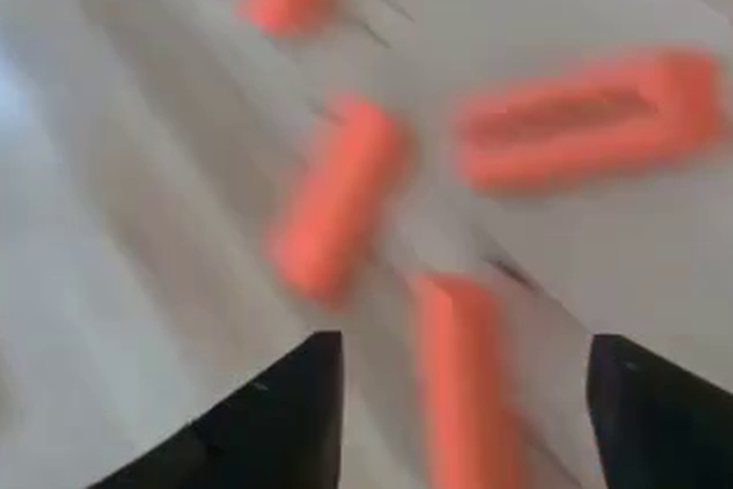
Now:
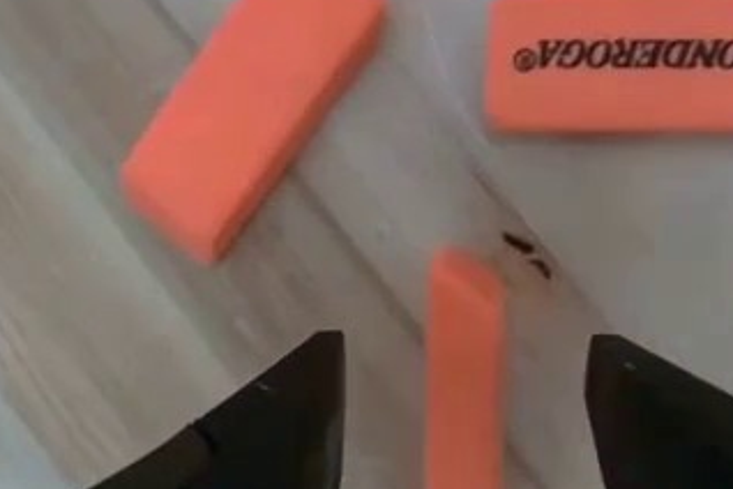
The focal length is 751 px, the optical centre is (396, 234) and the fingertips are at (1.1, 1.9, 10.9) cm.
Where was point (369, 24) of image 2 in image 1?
[396, 142]
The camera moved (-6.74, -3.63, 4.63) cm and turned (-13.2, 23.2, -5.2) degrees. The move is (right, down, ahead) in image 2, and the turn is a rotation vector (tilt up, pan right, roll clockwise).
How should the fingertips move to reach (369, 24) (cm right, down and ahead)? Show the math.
Same point in image 1: (396, 142)
Lens distortion: small
With the camera's turn undone = (396, 142) rotated by (13.2, -23.2, 5.2) degrees = (82, -76)
Disparity in x = 82 - 369 = -287 px
Pixels from centre = 82 - 396 = -314 px
Depth = (focal length * move right - pixels from centre * move ahead) / disparity = (751 * (-6.74) - (-314) * 4.63) / (-287) = (-5061.74 - (-1453.82)) / (-287) = -3607.92 / (-287) = 12.6 cm
Right of the camera = (x - centre x) * depth / focal length = (369 - 396) * 12.6 / 751 = -0.5 cm
Down from the camera = (y - centre y) * depth / focal length = (24 - 234) * 12.6 / 751 = -3.5 cm
Offset = (right, down, depth) - fingertips = (-0.5, -3.5, 12.6) - (1.1, 1.9, 10.9) = (-1.6, -5.4, 1.7) cm
Between the fingers? no
